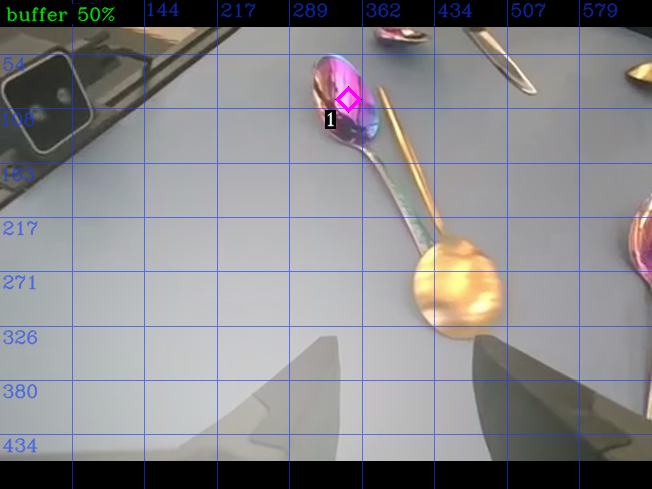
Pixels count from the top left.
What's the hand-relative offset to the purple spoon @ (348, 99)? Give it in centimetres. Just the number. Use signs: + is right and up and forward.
[-1.9, 6.2, 23.1]
